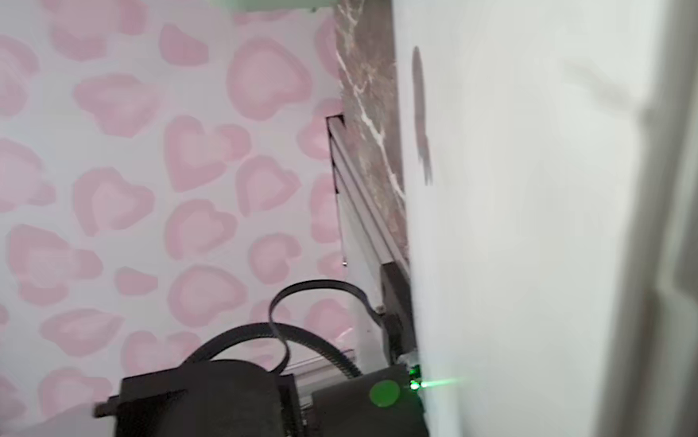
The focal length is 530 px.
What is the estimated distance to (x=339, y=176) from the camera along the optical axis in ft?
1.764

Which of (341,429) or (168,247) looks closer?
(341,429)

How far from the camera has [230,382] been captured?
0.287m

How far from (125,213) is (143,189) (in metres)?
0.029

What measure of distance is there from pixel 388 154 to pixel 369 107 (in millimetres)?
41

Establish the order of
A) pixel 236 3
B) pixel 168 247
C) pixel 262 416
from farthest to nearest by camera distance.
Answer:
pixel 168 247 → pixel 236 3 → pixel 262 416

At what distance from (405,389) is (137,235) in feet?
1.215

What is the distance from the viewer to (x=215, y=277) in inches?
23.95

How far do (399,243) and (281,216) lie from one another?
26.5 centimetres

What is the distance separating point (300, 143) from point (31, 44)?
212 mm

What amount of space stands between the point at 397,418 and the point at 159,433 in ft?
0.346

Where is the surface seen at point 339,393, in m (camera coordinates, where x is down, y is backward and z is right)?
(0.085, -0.289, -0.002)

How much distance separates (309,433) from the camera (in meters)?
0.277

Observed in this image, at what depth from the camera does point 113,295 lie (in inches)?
23.40

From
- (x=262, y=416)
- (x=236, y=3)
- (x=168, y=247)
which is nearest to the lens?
(x=262, y=416)

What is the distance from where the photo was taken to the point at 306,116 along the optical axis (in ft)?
1.781

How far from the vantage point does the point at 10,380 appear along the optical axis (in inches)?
24.16

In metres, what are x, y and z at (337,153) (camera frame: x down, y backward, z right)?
(-0.058, -0.527, -0.006)

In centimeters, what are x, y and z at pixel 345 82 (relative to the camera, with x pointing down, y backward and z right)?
(-9.8, -42.5, 0.1)

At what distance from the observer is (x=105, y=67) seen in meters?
0.496

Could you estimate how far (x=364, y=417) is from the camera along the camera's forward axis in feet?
0.903
